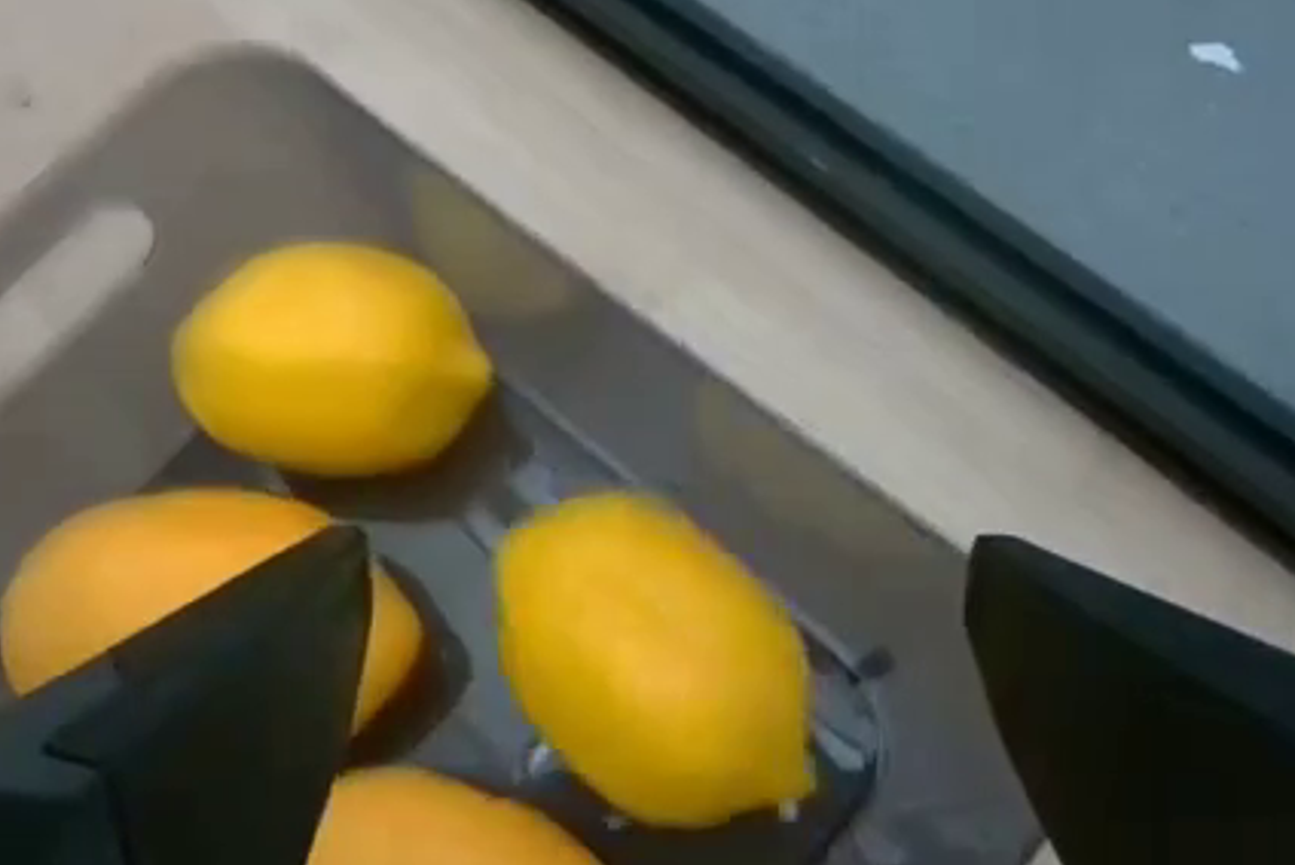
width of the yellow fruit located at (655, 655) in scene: 56 mm
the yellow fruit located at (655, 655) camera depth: 171 mm
